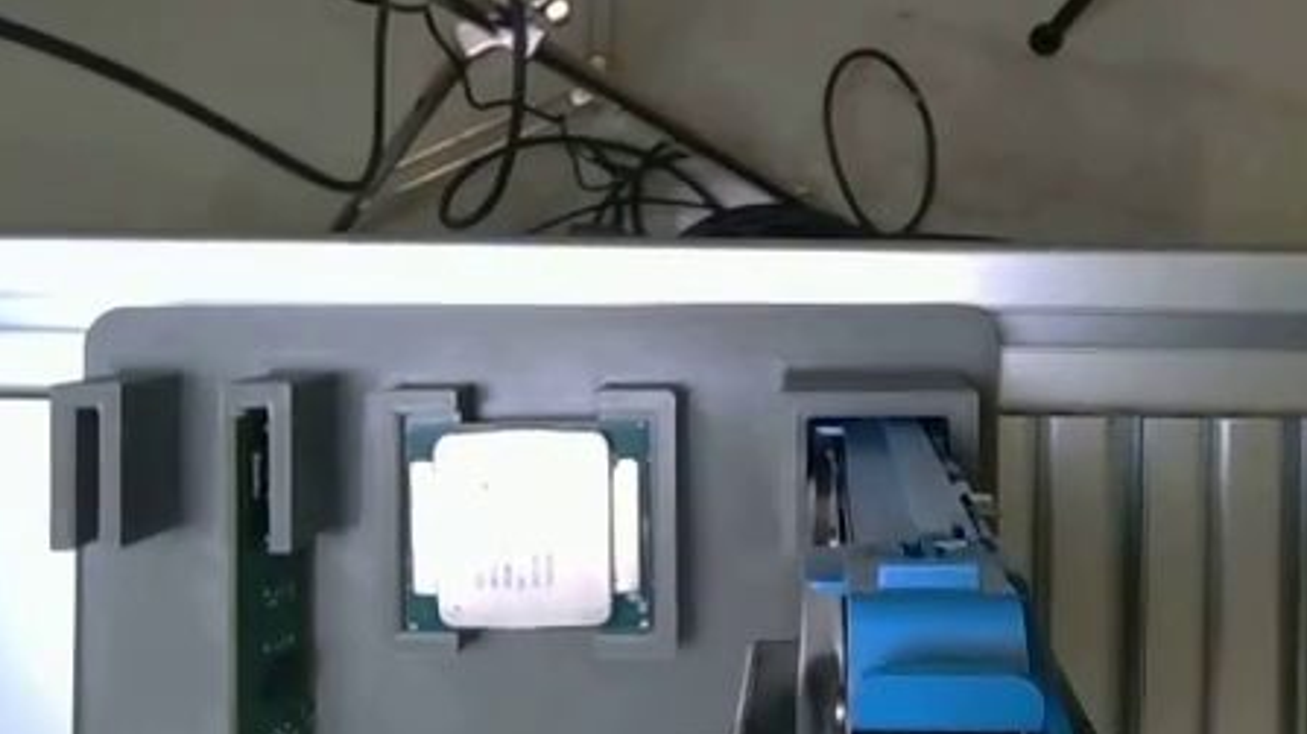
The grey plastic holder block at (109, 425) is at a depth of 23.8 cm.
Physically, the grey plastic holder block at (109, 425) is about 3.5 cm in length.
